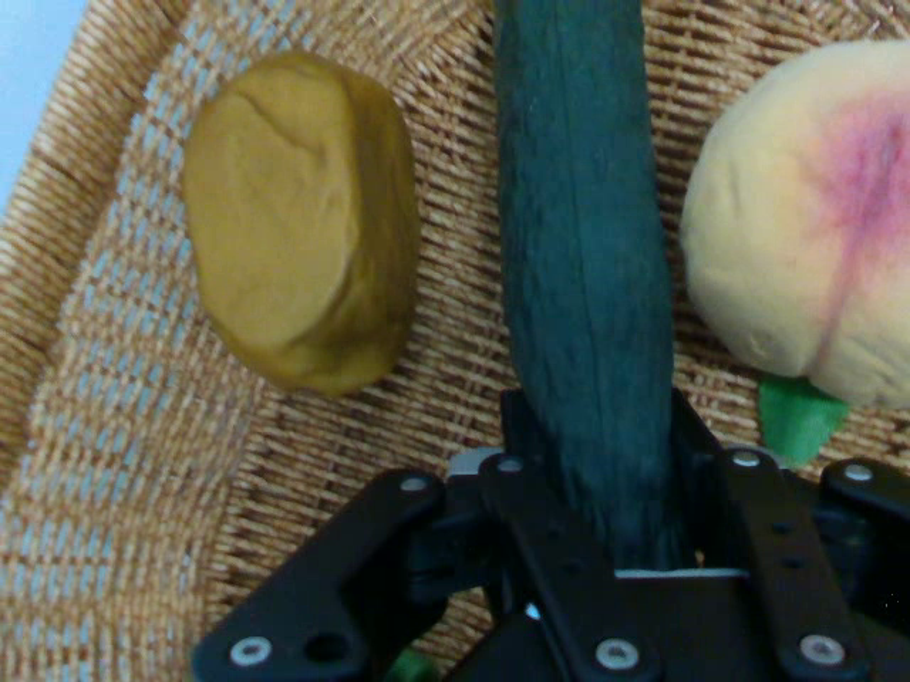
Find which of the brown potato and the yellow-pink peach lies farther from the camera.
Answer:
the brown potato
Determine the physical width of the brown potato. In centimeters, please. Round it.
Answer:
6 cm
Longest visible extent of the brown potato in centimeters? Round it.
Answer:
9 cm
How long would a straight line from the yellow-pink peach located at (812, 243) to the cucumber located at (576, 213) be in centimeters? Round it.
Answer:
4 cm
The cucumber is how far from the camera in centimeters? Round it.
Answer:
17 cm
